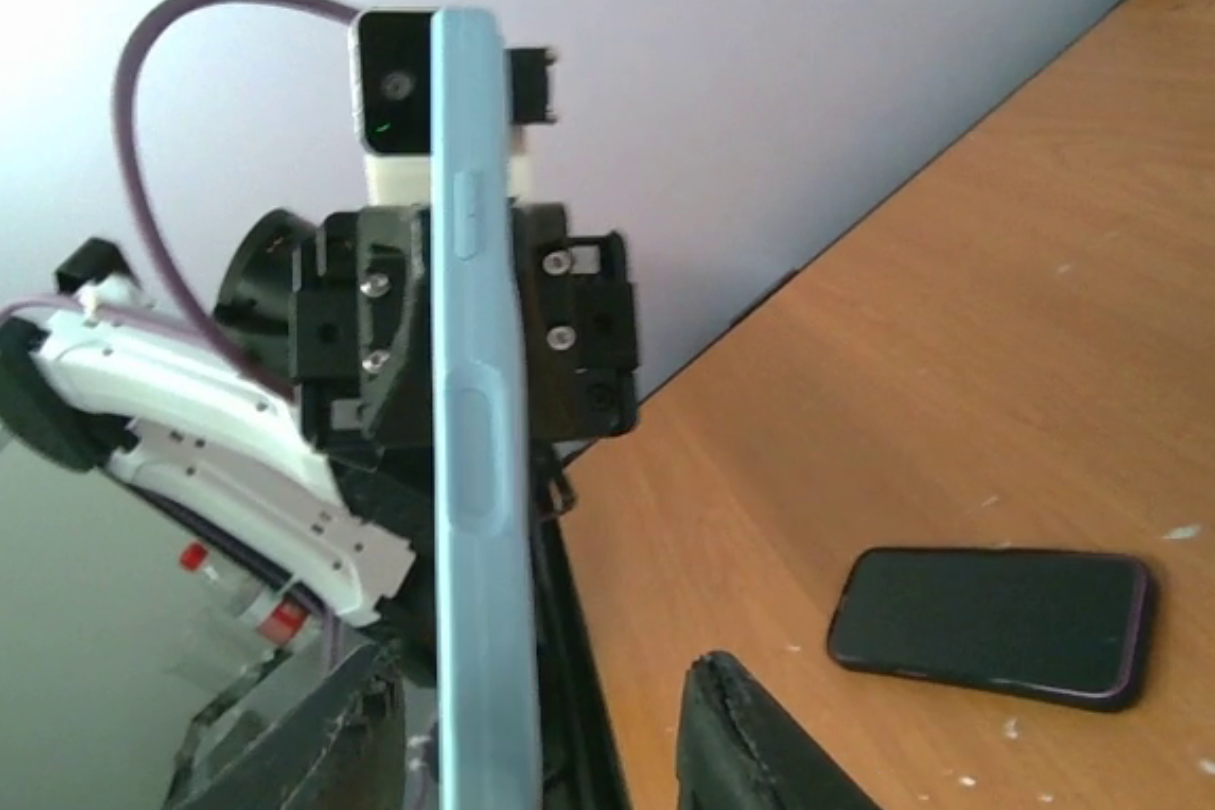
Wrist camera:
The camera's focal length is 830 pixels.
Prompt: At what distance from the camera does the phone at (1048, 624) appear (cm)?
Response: 38.3cm

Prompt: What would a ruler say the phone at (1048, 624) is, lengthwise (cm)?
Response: 14.9cm

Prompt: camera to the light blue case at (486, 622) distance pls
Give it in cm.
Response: 10.4cm

